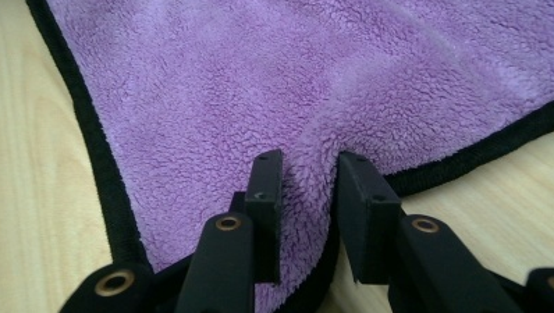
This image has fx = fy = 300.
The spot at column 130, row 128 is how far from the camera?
11.4 cm

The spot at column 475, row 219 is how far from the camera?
10.7 cm

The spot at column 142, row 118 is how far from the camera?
11.7 cm

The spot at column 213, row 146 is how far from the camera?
10.4 cm

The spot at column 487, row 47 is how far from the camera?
11.6 cm

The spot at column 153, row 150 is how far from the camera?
10.6 cm

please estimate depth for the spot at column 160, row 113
11.8 cm

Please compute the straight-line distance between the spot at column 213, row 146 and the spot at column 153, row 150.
2.2 cm

